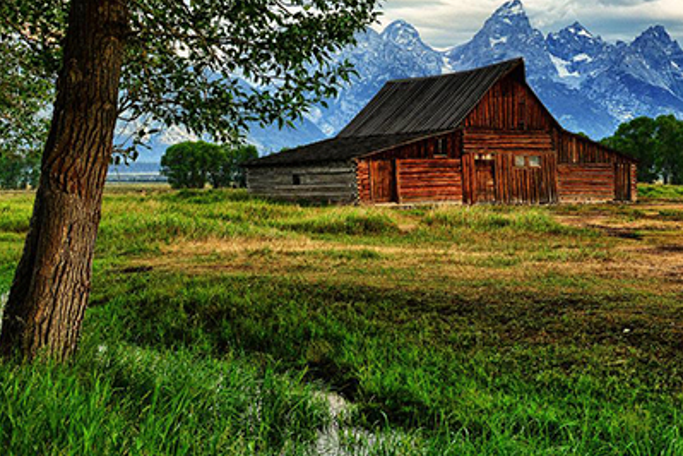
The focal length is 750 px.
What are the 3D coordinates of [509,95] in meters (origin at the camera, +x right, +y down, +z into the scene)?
(10.69, -8.45, 46.68)

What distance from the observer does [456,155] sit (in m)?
45.3

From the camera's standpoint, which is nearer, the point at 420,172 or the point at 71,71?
the point at 71,71

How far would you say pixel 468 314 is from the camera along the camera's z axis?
526 inches

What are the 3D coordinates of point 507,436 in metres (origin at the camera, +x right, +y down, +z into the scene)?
(1.56, 1.94, 6.97)

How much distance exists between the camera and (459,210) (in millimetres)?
35522

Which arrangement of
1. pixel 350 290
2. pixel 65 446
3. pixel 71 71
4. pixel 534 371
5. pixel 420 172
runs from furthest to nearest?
pixel 420 172 → pixel 350 290 → pixel 534 371 → pixel 71 71 → pixel 65 446

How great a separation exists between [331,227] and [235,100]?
22107mm

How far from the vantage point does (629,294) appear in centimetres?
1426

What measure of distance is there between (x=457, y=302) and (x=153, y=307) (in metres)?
6.20

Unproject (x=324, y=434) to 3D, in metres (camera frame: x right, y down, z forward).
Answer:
(-0.16, 2.22, 8.33)

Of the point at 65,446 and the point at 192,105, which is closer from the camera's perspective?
the point at 65,446

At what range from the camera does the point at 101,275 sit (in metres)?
21.1

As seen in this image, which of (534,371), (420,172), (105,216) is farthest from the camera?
(420,172)

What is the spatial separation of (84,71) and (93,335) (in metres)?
5.35

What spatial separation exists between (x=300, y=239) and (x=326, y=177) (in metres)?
18.2

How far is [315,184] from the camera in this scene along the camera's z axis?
1858 inches

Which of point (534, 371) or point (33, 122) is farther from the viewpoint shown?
point (33, 122)

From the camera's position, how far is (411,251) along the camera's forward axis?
2390 centimetres

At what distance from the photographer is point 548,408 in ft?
26.3

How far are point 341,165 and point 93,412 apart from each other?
38.5 meters

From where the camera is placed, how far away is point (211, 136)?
9361mm

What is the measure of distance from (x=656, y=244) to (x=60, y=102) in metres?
20.9
